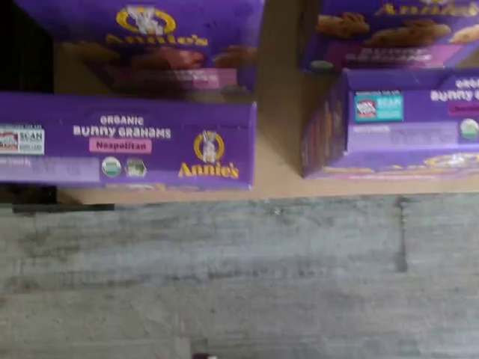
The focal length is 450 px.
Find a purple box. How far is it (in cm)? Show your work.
Pixel: (60, 140)
Edges: (124, 185), (128, 98)
Size in pixels = sqrt((128 - 124)^2 + (185 - 98)^2) = 87 px
Physical size ≈ 4.5 cm
Depth = focal length * physical size / size in pixels = 450 * 4.5 / 87 = 23.3 cm
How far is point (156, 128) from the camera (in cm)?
23.3
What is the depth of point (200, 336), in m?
0.494
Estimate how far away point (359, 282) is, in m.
0.496
